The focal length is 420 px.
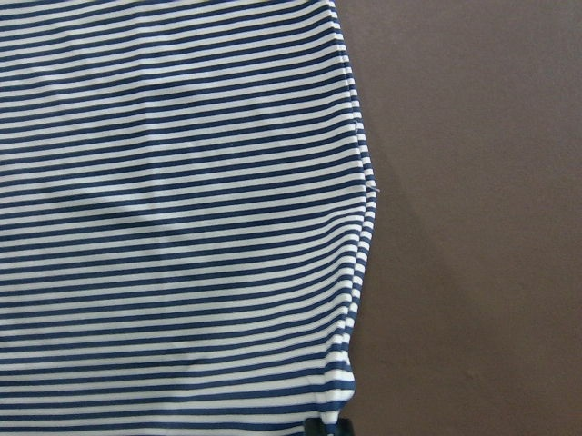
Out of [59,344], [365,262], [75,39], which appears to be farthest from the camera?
[75,39]

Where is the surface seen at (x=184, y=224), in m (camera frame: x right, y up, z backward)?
(-0.057, -0.004, -0.223)

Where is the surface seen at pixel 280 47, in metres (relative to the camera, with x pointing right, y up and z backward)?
(-0.006, 0.093, -0.231)

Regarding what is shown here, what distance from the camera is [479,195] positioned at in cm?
21.1

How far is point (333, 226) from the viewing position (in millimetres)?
212

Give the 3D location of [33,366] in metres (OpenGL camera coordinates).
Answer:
(-0.137, -0.080, -0.222)

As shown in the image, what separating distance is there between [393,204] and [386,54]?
0.080 m

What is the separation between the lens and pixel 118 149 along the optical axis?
0.233 meters

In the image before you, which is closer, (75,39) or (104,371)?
(104,371)

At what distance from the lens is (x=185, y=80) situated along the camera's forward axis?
234 millimetres

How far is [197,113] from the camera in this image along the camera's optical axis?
0.231 meters

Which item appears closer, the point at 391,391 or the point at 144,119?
the point at 391,391

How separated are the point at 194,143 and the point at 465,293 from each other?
161 millimetres

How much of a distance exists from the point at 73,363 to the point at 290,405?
0.119 metres

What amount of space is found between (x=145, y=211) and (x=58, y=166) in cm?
5.9

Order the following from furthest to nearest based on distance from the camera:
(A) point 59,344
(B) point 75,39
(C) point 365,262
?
1. (B) point 75,39
2. (A) point 59,344
3. (C) point 365,262

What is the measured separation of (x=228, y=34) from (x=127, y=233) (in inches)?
4.88

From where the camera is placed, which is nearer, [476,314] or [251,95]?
[476,314]

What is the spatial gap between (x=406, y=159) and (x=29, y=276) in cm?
21.3

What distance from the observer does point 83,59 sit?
246 mm

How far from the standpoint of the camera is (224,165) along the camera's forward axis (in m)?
0.226

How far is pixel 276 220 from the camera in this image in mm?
219

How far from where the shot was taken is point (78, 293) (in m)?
0.227
